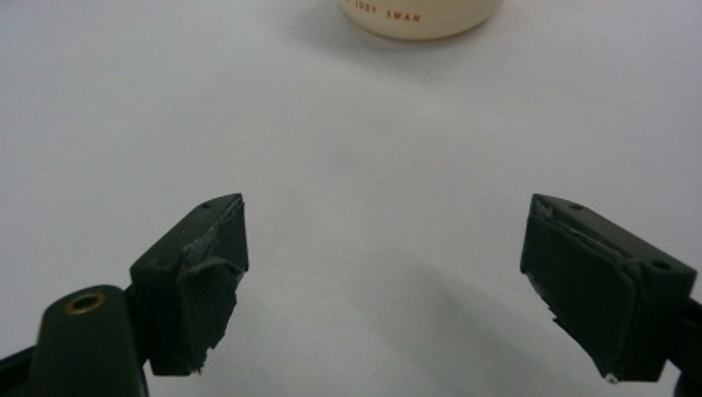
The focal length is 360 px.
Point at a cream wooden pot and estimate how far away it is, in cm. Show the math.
Location: (413, 20)
Edge pixels: (353, 19), (482, 19)
Size in pixels = 482 - 353 = 129 px
True size ~ 7.0 cm
Distance from the camera = focal length * true size / size in pixels = 360 * 7.0 / 129 = 19.5 cm
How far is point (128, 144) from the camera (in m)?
0.186
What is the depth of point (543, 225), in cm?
8.7
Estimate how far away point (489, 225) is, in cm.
14.3
